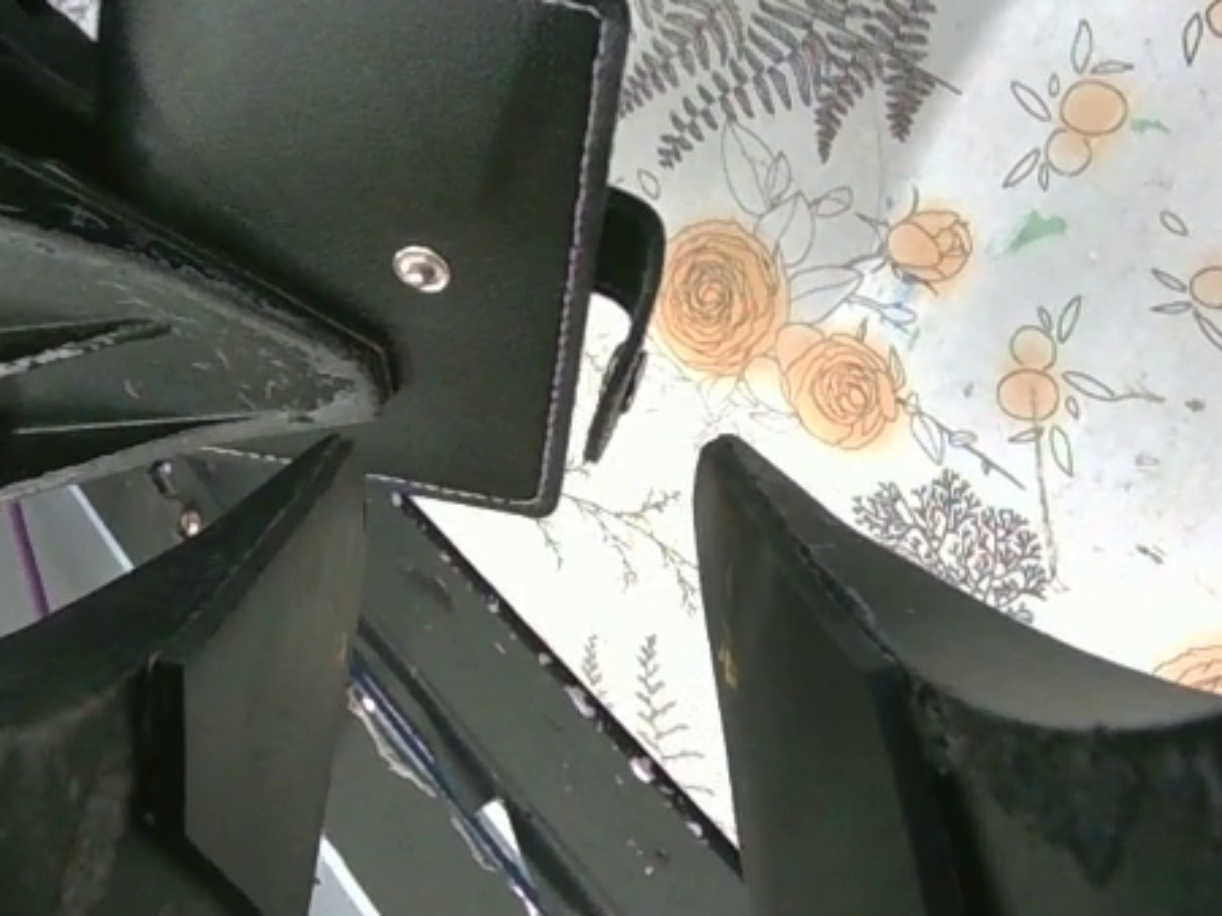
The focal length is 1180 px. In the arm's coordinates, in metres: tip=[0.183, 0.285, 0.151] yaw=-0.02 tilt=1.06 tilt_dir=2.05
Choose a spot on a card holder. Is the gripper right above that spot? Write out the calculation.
Card holder: pixel (359, 31)
Going straight down, the gripper lands at: (959, 393)
Gap right in the image ≈ -0.019 m
Gap up in the image ≈ 0.056 m
Image right, in the arm's axes = (cos(yaw), sin(yaw)) = (cos(-0.02), sin(-0.02)) = (1.000, -0.020)
Image up, in the arm's axes = (-sin(yaw), cos(yaw)) = (0.020, 1.000)
Move = gap right × image right + gap up × image up = -0.019 × (1.000, -0.020) + 0.056 × (0.020, 1.000) = (-0.018, 0.056) m
Target = tip + move = (0.183, 0.285) + (-0.018, 0.056) = (0.165, 0.341) m
Length of the move = √((-0.018)² + 0.056²) = 0.059 m
Lined up (within 0.02 m)? 0.059 ≥ 0.02, so no
